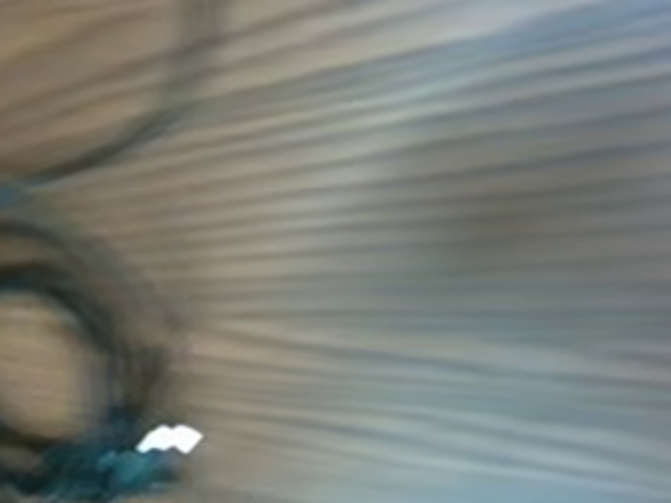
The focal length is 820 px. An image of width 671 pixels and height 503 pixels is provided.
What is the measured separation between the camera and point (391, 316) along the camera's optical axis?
29.8 centimetres

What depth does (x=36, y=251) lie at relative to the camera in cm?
33.4

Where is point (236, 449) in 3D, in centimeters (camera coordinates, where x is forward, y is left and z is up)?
(32.3, 4.0, -8.0)

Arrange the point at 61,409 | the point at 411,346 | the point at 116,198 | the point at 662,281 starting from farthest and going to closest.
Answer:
the point at 61,409 > the point at 116,198 > the point at 411,346 > the point at 662,281

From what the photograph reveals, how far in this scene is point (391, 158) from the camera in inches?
11.37

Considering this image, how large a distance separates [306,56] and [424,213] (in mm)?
68

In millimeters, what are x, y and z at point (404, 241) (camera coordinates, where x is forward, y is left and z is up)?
(292, -22, 3)

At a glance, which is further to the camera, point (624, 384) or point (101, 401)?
point (101, 401)

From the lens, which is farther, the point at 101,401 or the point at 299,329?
the point at 101,401

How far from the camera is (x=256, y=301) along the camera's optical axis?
31.0 cm

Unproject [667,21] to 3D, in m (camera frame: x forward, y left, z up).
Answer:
(0.262, -0.094, 0.066)

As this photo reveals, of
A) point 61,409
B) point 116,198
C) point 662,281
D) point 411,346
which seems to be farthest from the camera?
point 61,409

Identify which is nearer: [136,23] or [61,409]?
[136,23]

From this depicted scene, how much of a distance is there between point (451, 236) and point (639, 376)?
74mm

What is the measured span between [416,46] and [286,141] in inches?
2.13

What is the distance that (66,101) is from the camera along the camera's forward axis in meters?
0.32

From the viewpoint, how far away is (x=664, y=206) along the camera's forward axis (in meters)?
0.27

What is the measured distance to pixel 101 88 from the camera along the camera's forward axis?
1.031 feet

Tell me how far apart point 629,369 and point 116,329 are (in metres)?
0.19

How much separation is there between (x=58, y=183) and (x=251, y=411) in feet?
0.40

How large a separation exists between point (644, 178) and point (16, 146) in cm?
23.5

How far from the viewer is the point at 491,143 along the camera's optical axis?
0.918ft

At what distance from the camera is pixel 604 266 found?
0.28 m
